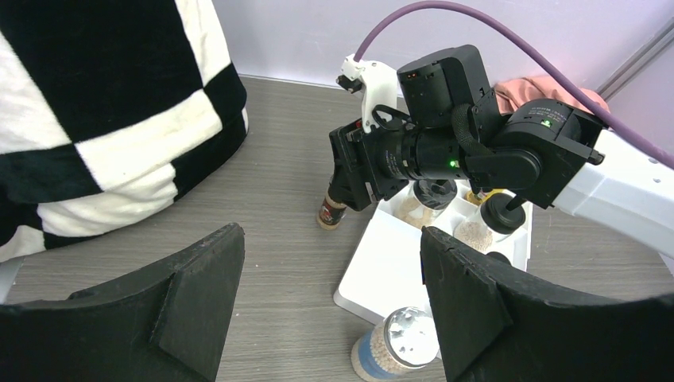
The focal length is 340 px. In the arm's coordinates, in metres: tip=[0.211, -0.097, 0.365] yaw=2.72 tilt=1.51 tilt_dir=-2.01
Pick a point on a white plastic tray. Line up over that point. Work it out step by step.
White plastic tray: pixel (380, 288)
Going straight down, the gripper lands at: (266, 371)
Gap right in the picture ≈ 0.150 m
Gap up in the picture ≈ 0.115 m
Picture right, in the arm's axes = (cos(yaw), sin(yaw)) = (cos(2.72), sin(2.72)) = (-0.912, 0.409)
Picture up, in the arm's axes = (-sin(yaw), cos(yaw)) = (-0.409, -0.912)
Move = gap right × picture right + gap up × picture up = 0.150 × (-0.912, 0.409) + 0.115 × (-0.409, -0.912) = (-0.184, -0.044) m
Target = tip + move = (0.211, -0.097) + (-0.184, -0.044) = (0.027, -0.141) m
Distance to move = √((-0.184)² + (-0.044)²) = 0.189 m
Already lined up (within 0.02 m)? 0.189 ≥ 0.02, so no
